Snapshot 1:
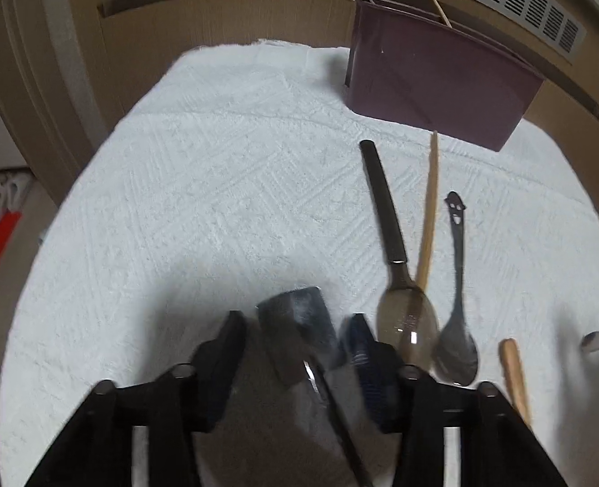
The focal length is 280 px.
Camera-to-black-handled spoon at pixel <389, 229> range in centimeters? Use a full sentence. Along the camera's viewing axis, the black-handled spoon at pixel <389, 229> is 15.8 cm out.
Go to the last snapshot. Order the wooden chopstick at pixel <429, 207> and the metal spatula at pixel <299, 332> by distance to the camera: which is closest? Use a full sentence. Comparing the wooden chopstick at pixel <429, 207> with the metal spatula at pixel <299, 332>, the nearer to the camera is the metal spatula.
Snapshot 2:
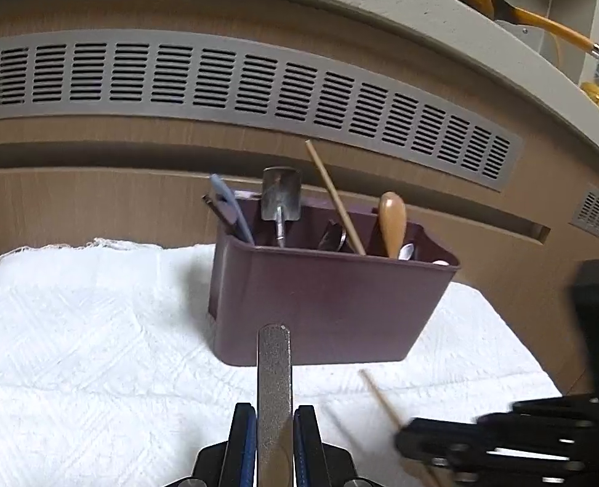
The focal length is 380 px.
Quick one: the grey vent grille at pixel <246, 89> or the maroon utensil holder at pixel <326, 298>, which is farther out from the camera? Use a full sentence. Comparing the maroon utensil holder at pixel <326, 298> with the grey vent grille at pixel <246, 89>, the object at greater depth is the grey vent grille.
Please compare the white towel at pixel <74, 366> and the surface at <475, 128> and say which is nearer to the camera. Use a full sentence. Looking at the white towel at pixel <74, 366> and the surface at <475, 128>, the camera sits closer to the white towel at pixel <74, 366>.
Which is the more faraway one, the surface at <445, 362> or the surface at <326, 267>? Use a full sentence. Of the surface at <445, 362> and the surface at <326, 267>, the one farther from the camera is the surface at <445, 362>.
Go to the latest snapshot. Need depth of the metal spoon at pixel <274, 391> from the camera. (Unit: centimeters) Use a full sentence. Along the camera's viewing axis, the metal spoon at pixel <274, 391> is 11.9 cm out.
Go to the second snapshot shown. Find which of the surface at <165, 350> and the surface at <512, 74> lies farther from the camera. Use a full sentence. As for the surface at <165, 350> and the surface at <512, 74>, the farther away is the surface at <512, 74>.
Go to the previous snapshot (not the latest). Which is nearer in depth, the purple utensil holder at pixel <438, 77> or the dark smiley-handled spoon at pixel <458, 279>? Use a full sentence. Between the dark smiley-handled spoon at pixel <458, 279> and the purple utensil holder at pixel <438, 77>, the nearer to the camera turns out to be the dark smiley-handled spoon.
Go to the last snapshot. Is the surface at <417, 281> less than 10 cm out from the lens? No.
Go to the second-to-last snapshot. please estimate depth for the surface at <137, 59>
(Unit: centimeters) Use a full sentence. The surface at <137, 59> has a depth from the camera of 30.6 cm.
